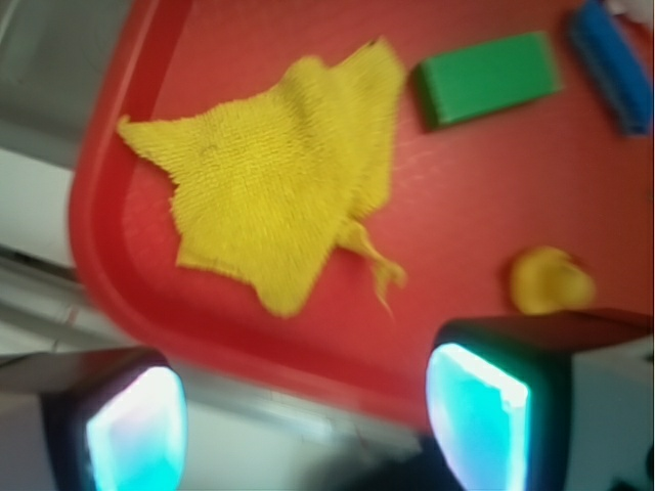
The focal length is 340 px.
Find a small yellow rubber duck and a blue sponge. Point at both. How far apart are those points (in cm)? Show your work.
Small yellow rubber duck: at (551, 279), depth ≈ 13.9 cm
Blue sponge: at (614, 62), depth ≈ 14.1 cm
Offset in the image plane ≈ 11.1 cm
Depth offset = 14.1 - 13.9 = 0.2 cm
Total distance = √(offset in the image plane² + depth offset²) = √(11.1² + 0.2²) = 11.1 cm
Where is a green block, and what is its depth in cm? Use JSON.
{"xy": [489, 80], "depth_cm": 13.4}
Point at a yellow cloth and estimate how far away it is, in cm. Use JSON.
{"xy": [272, 189], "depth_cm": 12.3}
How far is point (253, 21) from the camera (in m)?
0.137
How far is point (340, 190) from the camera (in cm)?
11.7
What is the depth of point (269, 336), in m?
0.149
